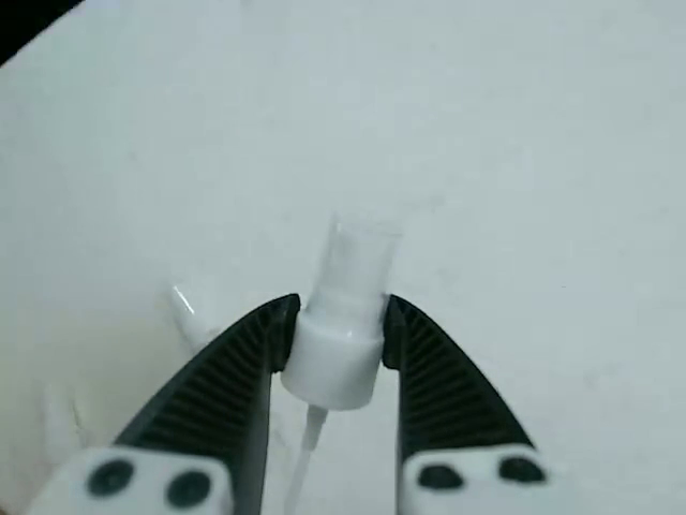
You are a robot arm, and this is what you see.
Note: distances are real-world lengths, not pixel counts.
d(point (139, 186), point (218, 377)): 24 cm
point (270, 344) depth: 12 cm
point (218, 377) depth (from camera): 10 cm
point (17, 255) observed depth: 30 cm
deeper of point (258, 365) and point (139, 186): point (139, 186)
